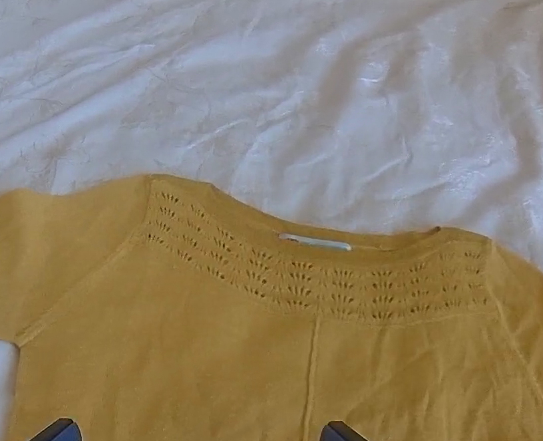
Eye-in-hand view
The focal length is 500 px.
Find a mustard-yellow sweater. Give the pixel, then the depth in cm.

(x=208, y=365), 33 cm

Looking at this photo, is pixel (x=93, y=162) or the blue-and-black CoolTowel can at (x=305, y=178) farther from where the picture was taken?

I can't tell, because I don't see any blue-and-black CoolTowel can.

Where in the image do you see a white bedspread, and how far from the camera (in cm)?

(x=208, y=57), 59 cm

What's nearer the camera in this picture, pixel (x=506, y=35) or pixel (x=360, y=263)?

Pixel (x=360, y=263).

